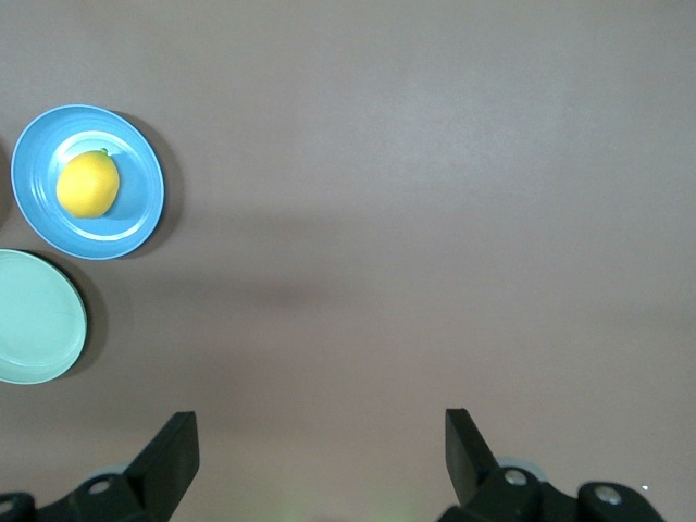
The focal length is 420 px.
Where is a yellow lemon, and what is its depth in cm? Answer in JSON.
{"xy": [88, 183], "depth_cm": 51.1}
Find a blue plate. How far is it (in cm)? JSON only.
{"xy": [137, 213], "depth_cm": 56.7}
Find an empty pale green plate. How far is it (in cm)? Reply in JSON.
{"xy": [38, 315], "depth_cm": 60.2}
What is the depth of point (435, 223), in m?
0.57
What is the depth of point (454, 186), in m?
0.56
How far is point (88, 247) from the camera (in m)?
0.57
